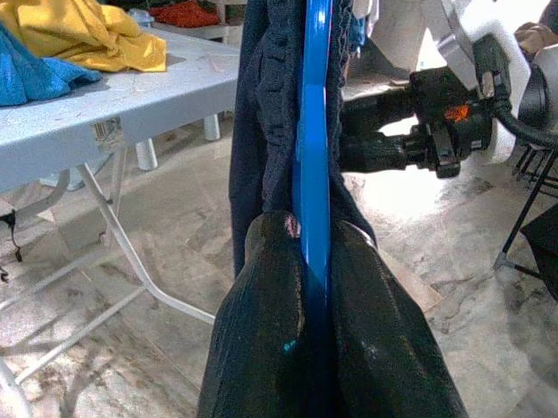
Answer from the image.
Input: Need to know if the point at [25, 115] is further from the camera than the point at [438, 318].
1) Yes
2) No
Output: 2)
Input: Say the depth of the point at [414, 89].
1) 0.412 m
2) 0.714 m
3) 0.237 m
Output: 3)
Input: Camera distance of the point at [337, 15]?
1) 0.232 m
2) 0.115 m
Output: 2)
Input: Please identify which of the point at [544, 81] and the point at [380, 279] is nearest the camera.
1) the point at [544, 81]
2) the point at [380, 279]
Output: 2)
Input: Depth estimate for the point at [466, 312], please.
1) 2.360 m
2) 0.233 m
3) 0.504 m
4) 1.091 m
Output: 4)
